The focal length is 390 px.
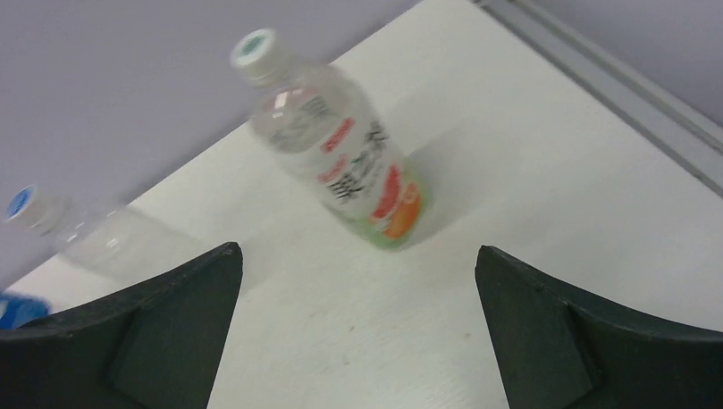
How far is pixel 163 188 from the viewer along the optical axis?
596 millimetres

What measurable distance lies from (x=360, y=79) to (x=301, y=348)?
344mm

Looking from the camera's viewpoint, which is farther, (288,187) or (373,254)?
(288,187)

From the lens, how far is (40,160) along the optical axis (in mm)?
522

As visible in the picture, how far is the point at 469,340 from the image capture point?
31.7cm

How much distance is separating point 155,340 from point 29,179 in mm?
612

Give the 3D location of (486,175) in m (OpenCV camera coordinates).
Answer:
(0.123, -0.029, 0.379)

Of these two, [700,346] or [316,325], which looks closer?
[700,346]

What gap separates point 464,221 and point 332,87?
190mm

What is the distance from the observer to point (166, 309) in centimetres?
9.3

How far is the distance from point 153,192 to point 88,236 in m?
0.303

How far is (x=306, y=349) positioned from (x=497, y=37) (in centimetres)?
41.0

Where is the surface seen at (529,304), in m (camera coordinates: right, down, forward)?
(0.044, 0.026, 0.101)

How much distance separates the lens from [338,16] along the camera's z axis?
528mm

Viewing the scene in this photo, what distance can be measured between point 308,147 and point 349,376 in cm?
21.3

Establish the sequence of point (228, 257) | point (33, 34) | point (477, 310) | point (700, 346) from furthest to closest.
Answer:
point (33, 34), point (477, 310), point (228, 257), point (700, 346)

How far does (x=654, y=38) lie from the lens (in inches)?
14.22

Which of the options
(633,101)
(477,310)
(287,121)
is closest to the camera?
(287,121)

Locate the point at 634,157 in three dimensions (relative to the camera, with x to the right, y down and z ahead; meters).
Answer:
(0.235, -0.040, 0.328)

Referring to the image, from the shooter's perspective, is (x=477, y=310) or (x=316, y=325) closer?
(x=477, y=310)

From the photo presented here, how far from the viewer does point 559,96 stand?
1.264ft

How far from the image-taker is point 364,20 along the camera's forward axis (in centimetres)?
54.8

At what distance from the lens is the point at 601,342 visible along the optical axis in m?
0.071
